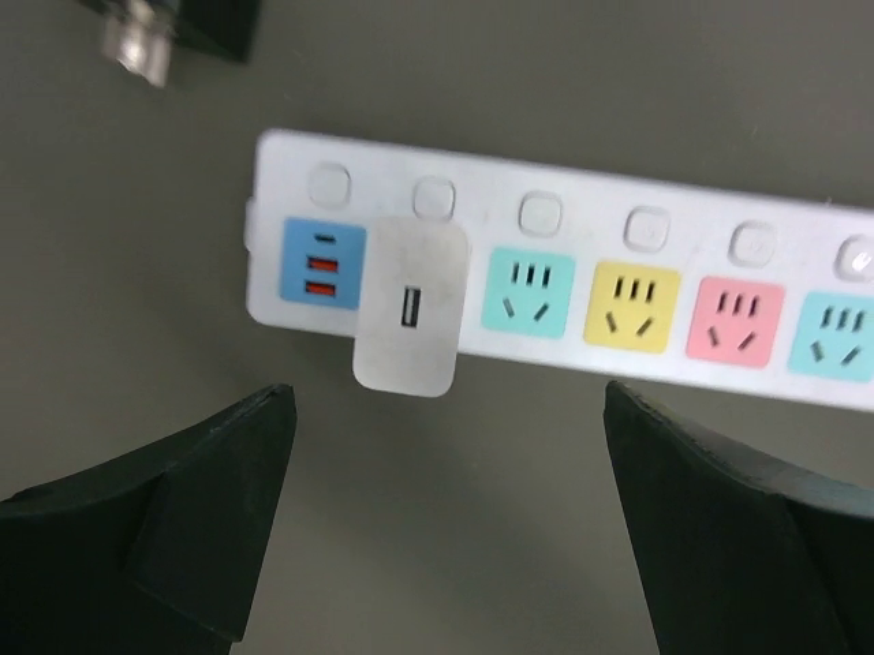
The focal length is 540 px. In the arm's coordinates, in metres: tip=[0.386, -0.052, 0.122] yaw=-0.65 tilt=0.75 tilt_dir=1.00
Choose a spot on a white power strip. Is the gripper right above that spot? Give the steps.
White power strip: pixel (605, 273)
Where the gripper would land: (452, 383)
Offset right in the image ≈ 0.057 m
Offset up in the image ≈ 0.032 m
Image right, in the arm's axes = (cos(yaw), sin(yaw)) = (cos(-0.65), sin(-0.65)) = (0.796, -0.605)
Image up, in the arm's axes = (-sin(yaw), cos(yaw)) = (0.605, 0.796)
Move = offset right × image right + offset up × image up = 0.057 × (0.796, -0.605) + 0.032 × (0.605, 0.796) = (0.065, -0.009) m
Goal = tip + move = (0.386, -0.052) + (0.065, -0.009) = (0.451, -0.061) m
Distance to move = √(0.065² + (-0.009)²) = 0.066 m
Lined up (within 0.02 m)? 0.066 ≥ 0.02, so no
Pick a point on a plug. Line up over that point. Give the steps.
Plug: pixel (144, 27)
Where the gripper would land: (452, 383)
Offset right in the image ≈ -0.124 m
Offset up in the image ≈ 0.130 m
Image right, in the arm's axes = (cos(yaw), sin(yaw)) = (cos(-0.65), sin(-0.65)) = (0.796, -0.605)
Image up, in the arm's axes = (-sin(yaw), cos(yaw)) = (0.605, 0.796)
Move = offset right × image right + offset up × image up = -0.124 × (0.796, -0.605) + 0.130 × (0.605, 0.796) = (-0.020, 0.178) m
Goal = tip + move = (0.386, -0.052) + (-0.020, 0.178) = (0.366, 0.126) m
Distance to move = √((-0.020)² + 0.178²) = 0.179 m
Lined up already (within 0.02 m)? 0.179 ≥ 0.02, so no
